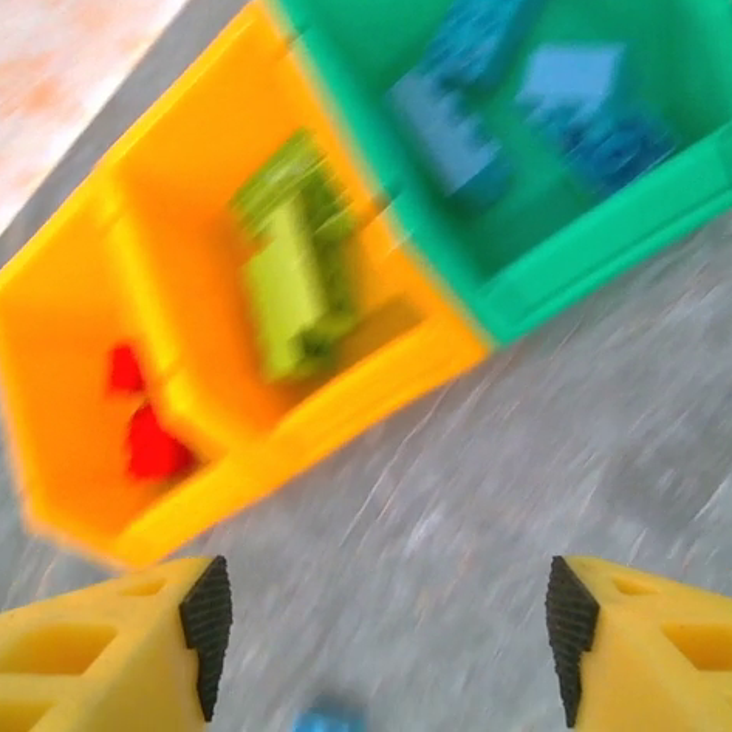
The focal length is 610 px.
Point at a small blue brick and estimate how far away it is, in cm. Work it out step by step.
Position in the image: (469, 171)
Opposite edges: (410, 71), (491, 201)
Size in pixels = √((491 − 410)² + (201 − 71)²) = 153 px
Actual size ≈ 7.1 cm
Distance from the camera = focal length × actual size ÷ size in pixels = 610 × 7.1 ÷ 153 = 28.3 cm
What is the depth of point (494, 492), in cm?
27.3
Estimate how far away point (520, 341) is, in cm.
27.3
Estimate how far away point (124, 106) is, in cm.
42.6
